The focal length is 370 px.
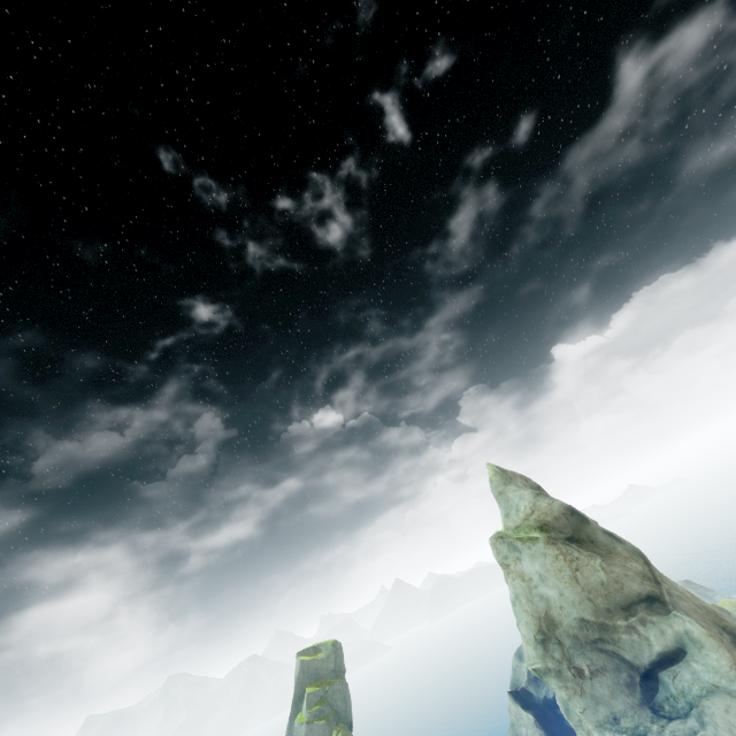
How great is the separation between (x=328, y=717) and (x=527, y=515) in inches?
1520

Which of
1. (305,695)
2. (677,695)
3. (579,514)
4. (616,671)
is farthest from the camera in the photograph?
(305,695)

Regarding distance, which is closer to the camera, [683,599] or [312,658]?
[683,599]

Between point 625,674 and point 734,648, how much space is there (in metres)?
7.46

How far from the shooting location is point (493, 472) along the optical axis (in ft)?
137

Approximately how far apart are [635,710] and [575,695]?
12.6ft

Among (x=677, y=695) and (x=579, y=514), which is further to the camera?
(x=579, y=514)

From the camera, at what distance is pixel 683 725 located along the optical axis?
79.3ft

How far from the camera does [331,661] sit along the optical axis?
52.2m

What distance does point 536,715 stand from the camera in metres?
40.7

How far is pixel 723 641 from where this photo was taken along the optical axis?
83.7 feet

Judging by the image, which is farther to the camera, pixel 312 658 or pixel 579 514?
pixel 312 658

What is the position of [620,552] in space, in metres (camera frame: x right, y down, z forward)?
(22.10, 16.16, 32.22)

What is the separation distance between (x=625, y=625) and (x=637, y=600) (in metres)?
2.21

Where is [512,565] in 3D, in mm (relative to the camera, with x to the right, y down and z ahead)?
(13616, 18607, 34719)

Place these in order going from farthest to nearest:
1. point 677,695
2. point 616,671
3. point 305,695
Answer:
point 305,695, point 616,671, point 677,695

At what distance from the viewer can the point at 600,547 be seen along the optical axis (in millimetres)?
33062

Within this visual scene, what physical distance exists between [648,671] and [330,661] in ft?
134

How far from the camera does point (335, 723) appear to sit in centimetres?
4716

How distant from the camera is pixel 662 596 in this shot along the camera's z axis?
1153 inches

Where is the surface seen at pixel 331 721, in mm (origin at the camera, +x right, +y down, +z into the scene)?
(-4639, 45284, 47125)

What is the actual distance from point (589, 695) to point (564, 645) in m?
3.17

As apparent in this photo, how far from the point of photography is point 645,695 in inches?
1065
